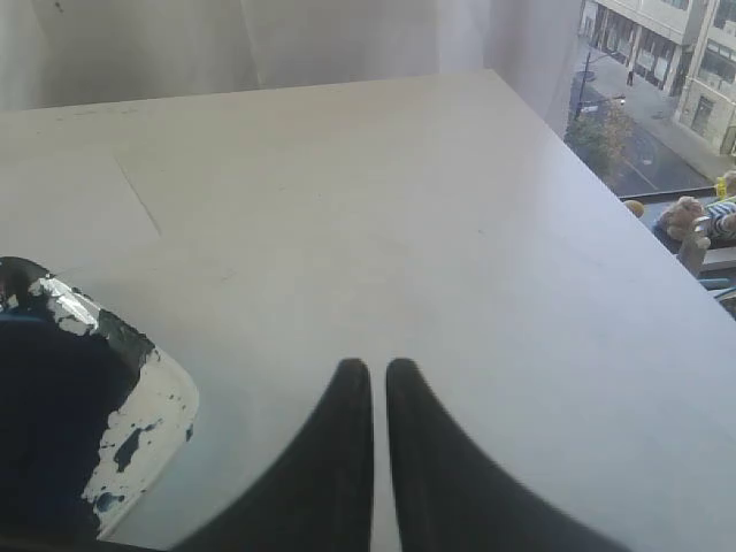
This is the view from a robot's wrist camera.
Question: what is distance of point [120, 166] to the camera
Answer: approximately 0.550 metres

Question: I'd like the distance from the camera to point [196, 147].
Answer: approximately 0.579 metres

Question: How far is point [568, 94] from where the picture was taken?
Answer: approximately 0.785 metres

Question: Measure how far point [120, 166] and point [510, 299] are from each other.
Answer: approximately 0.391 metres

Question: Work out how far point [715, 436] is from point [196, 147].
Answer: approximately 0.497 metres

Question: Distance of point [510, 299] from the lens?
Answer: approximately 0.380 metres

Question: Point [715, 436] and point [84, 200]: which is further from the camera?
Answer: point [84, 200]

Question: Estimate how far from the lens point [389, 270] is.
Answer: approximately 0.410 metres

